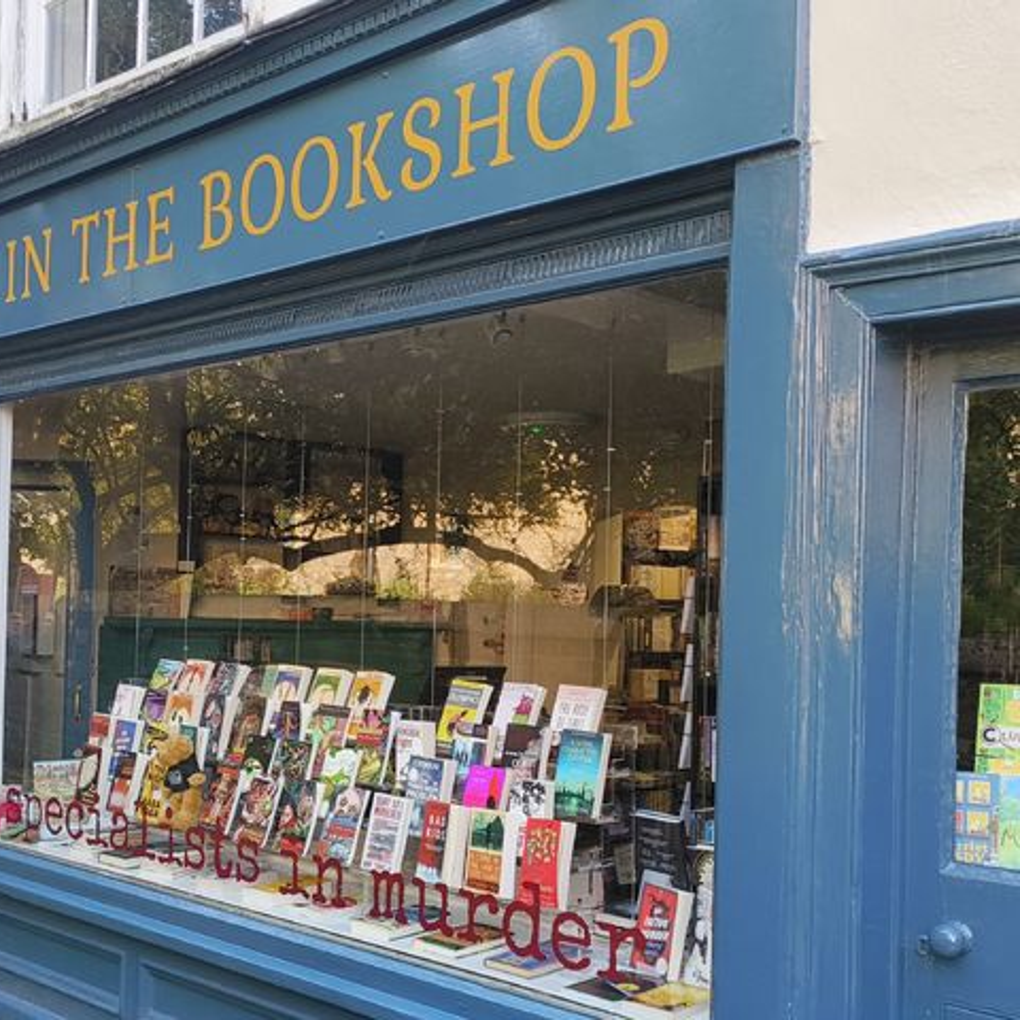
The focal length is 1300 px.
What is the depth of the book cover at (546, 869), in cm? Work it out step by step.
Edges: (553, 819), (543, 908)
Real size ≈ 24.0 cm
Apparent size = √((553 − 543)² + (908 − 819)²) = 90 px
Depth = focal length × real size ÷ apparent size = 1300 × 24.0 ÷ 90 = 346.7 cm
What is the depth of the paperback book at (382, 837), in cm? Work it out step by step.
Edges: (393, 794), (378, 872)
Real size ≈ 23.6 cm
Apparent size = √((393 − 378)² + (872 − 794)²) = 79 px
Depth = focal length × real size ÷ apparent size = 1300 × 23.6 ÷ 79 = 388.4 cm
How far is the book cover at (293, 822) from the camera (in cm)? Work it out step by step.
Edges: (299, 780), (289, 854)
Real size ≈ 24.4 cm
Apparent size = √((299 − 289)² + (854 − 780)²) = 75 px
Depth = focal length × real size ÷ apparent size = 1300 × 24.4 ÷ 75 = 422.9 cm
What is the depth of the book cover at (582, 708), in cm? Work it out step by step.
Edges: (552, 708), (604, 708)
Real size ≈ 15.5 cm
Apparent size = 604 − 552 = 52 px
Depth = focal length × real size ÷ apparent size = 1300 × 15.5 ÷ 52 = 387.5 cm
